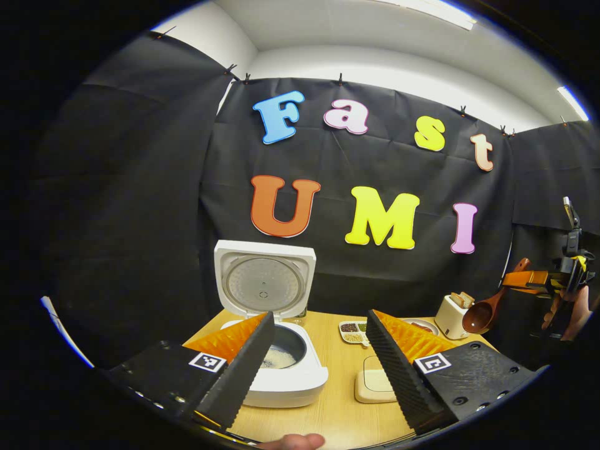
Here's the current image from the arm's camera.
Input: Distance of point [253, 364] from the lens (m)?
Output: approx. 0.089 meters
Input: How far away from the viewer does point [372, 225] sit (m)?
Output: approx. 0.811 meters
Input: Check: point [379, 343] nearer than 0.19 meters to camera? Write 1 for yes and 0 for no.
Output: 1
Input: quick q: point [444, 255] under 2 meters from the cam? Write 1 for yes and 0 for no.
Output: 1
Input: Find the distance between point [379, 343] and point [198, 264]. Report lengths in m.
Output: approx. 0.926 meters
